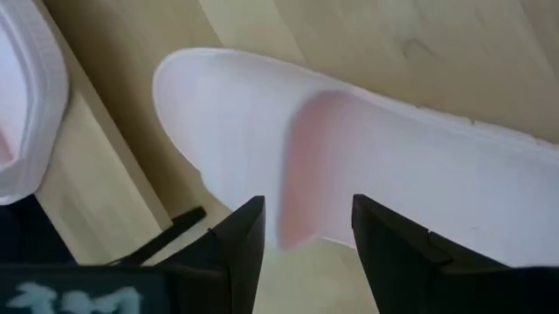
Which is at less depth: point 424,143 or point 170,209? Reply in plain English.

Point 424,143 is in front.

Could you estimate how far point 93,104 is from the camera in mm? Reply in plain English.

223 mm.

Which is closer to where the photo was taken from, point 203,227 or point 157,249? Reply in plain English.

Point 157,249 is closest.

Which is the closer of the two, point 532,22 or point 293,298? Reply in plain English.

Point 532,22 is in front.

how far point 170,209 from point 203,227
I need it in mm. Reply in plain English.

Around 43 mm, point to point.

